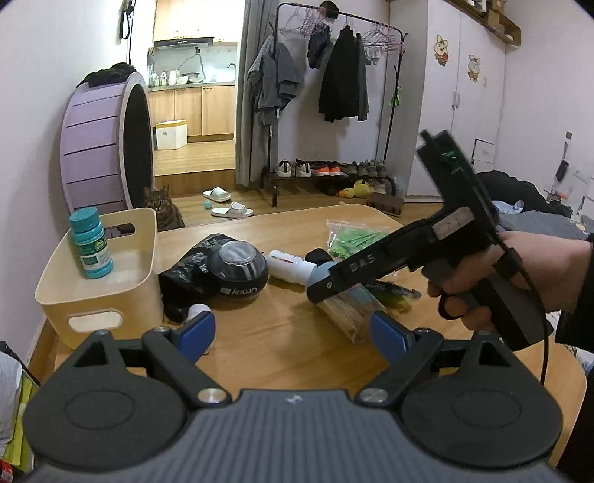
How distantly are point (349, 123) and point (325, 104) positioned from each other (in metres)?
0.334

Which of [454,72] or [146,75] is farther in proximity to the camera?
[146,75]

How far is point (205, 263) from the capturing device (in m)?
0.300

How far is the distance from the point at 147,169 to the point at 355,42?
1.595 metres

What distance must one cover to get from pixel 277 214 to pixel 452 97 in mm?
2168

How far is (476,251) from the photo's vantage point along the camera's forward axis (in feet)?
0.557

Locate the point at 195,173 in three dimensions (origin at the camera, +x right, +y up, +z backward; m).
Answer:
(-0.772, 0.592, -2.018)

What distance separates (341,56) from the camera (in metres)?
1.514

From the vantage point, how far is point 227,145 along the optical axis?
2951 mm

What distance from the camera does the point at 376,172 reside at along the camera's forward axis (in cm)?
214.2

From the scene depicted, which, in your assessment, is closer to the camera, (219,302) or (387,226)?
(219,302)

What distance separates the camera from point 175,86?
2796 millimetres

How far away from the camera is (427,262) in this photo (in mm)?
194

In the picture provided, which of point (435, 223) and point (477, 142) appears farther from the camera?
point (477, 142)

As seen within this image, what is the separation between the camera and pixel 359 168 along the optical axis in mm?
2093

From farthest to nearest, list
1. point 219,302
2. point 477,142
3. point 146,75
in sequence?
point 146,75 > point 477,142 > point 219,302

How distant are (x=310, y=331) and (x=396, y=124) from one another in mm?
2228

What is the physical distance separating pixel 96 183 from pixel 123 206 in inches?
5.98

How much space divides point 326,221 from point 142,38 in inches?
126.78

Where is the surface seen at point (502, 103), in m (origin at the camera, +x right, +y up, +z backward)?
(2.120, 1.479, -1.922)

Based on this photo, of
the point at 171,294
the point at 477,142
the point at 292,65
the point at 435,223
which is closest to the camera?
the point at 435,223

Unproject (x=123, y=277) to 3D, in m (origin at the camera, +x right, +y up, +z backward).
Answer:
(-0.233, -0.039, -0.323)

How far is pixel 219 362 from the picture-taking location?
0.770 ft
